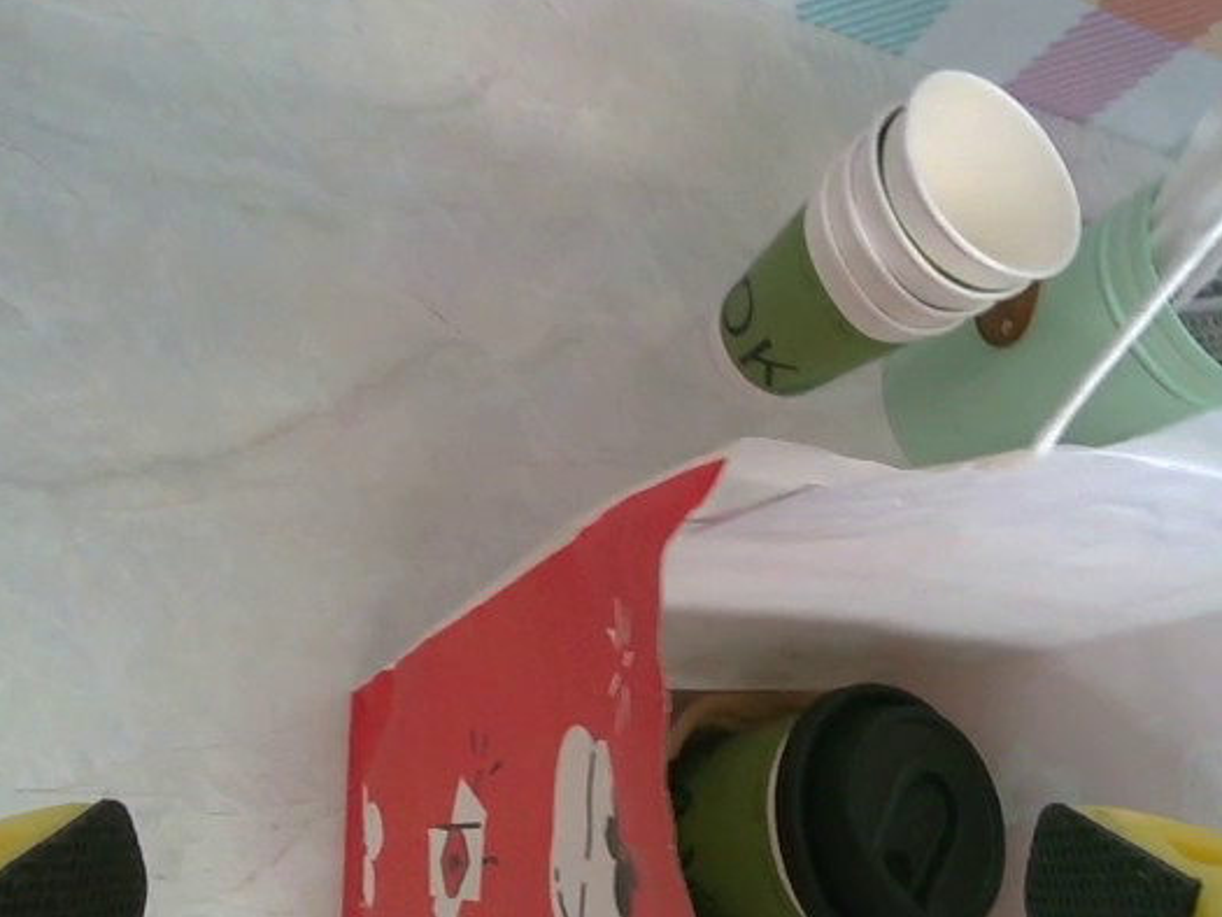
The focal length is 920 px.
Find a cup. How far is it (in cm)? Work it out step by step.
Position in the image: (976, 180)
Opposite edges: (910, 95), (1046, 276)
Span in pixels = sqrt((1046 - 910)**2 + (276 - 95)**2) = 226 px
Actual span ~ 8.3 cm
Depth = focal length * actual span / span in pixels = 920 * 8.3 / 226 = 33.8 cm
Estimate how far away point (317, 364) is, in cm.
37.7
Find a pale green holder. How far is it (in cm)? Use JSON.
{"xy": [967, 401], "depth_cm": 45.9}
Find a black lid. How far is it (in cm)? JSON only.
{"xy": [887, 804], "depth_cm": 27.5}
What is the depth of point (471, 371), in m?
0.406
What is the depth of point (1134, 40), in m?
0.595
